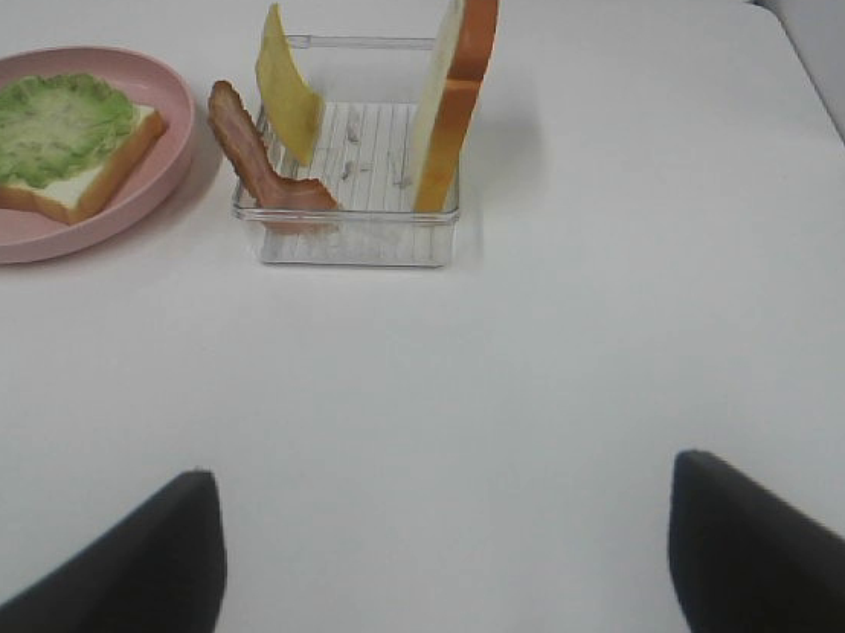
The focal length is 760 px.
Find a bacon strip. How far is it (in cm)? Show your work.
Location: (229, 121)
Edge pixels: (208, 104), (305, 209)
Span in the image = √((305 − 208)² + (209 − 104)²) = 143 px
Real span ≈ 8.0 cm
Depth = focal length × real span ÷ span in the image = 760 × 8.0 ÷ 143 = 42.5 cm
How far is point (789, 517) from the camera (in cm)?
9.5
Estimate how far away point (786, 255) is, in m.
0.482
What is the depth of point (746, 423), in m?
0.402
